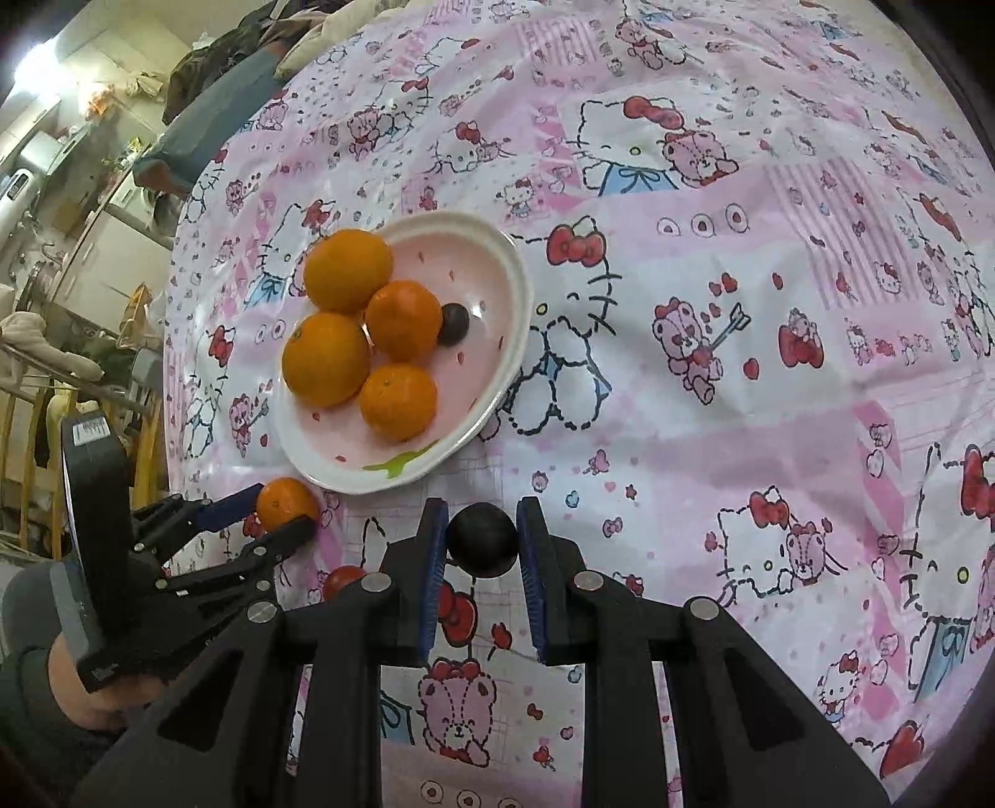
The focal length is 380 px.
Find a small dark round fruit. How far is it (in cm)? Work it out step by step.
Pixel: (482, 537)
Endpoints: (456, 514), (510, 568)
Size in the image = √((510 − 456)² + (568 − 514)²) = 76 px
Real size ≈ 2.4 cm
Distance = focal length × real size ÷ size in the image = 380 × 2.4 ÷ 76 = 12.0 cm
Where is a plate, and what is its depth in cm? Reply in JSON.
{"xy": [454, 253], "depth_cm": 24.5}
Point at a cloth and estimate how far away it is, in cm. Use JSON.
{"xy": [747, 405], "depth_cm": 14.9}
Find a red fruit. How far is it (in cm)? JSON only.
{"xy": [336, 573], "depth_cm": 19.7}
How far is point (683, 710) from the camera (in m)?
0.049
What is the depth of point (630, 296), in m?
0.179
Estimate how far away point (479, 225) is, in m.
0.223
